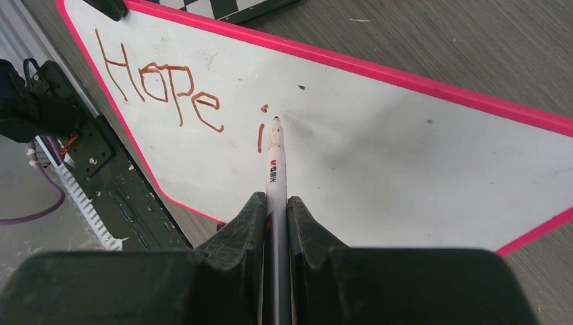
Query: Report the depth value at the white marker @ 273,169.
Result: Around 5.8 inches.
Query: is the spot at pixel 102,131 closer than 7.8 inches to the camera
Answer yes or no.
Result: No.
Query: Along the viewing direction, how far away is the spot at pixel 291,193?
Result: Around 10.0 inches.
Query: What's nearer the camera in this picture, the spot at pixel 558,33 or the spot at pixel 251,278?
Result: The spot at pixel 251,278 is closer to the camera.
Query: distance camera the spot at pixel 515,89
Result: The camera is 12.7 inches from the spot at pixel 515,89.
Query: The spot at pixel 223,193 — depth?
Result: 12.5 inches or so.
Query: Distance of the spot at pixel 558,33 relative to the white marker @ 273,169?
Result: Roughly 14.6 inches in a straight line.
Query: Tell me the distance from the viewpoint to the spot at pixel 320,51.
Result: Around 6.0 inches.
